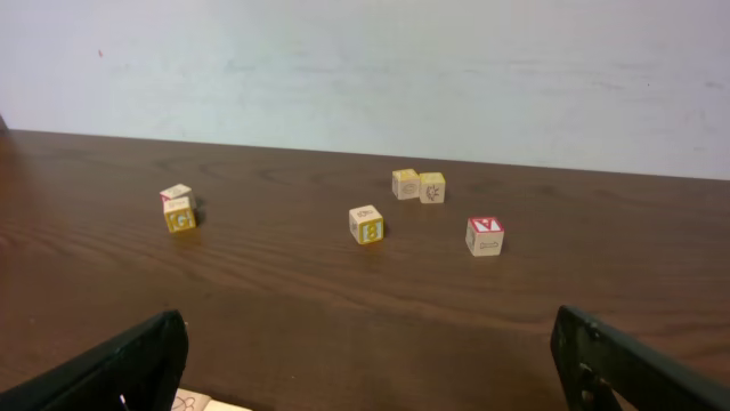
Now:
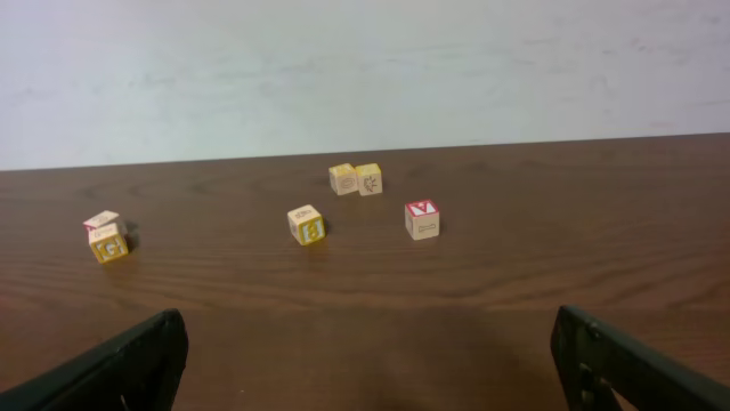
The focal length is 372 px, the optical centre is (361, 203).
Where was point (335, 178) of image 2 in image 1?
[398, 182]
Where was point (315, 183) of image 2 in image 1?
[377, 184]
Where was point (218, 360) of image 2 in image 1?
[271, 343]
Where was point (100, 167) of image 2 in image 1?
[176, 142]
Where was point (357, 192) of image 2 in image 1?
[418, 199]
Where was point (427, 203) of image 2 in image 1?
[491, 221]
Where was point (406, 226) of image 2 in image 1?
[466, 241]
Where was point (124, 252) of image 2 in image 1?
[192, 226]
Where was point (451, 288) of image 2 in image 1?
[509, 311]
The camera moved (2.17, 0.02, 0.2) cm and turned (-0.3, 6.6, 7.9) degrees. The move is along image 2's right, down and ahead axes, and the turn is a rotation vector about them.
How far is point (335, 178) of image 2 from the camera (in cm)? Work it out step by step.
In image 1: (398, 182)
Lens distortion: small
With the camera's turn undone = (398, 182) rotated by (0.3, -6.6, -7.9) degrees = (352, 178)
Parallax in x = 352 - 335 = 17 px
Pixels from centre = 352 - 361 = -9 px
Depth = (focal length * move right - pixels from centre * move ahead) / parallax = (372 * 2.17 - (-9) * 0.2) / 17 = (807.24 - (-1.8)) / 17 = 809.04 / 17 = 47.6 cm
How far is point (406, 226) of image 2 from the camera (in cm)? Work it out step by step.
In image 1: (466, 241)
Lens distortion: small
With the camera's turn undone = (466, 241) rotated by (0.3, -6.6, -7.9) degrees = (425, 227)
Parallax in x = 425 - 406 = 19 px
Pixels from centre = 425 - 361 = 64 px
Depth = (focal length * move right - pixels from centre * move ahead) / parallax = (372 * 2.17 - 64 * 0.2) / 19 = (807.24 - 12.8) / 19 = 794.44 / 19 = 41.8 cm
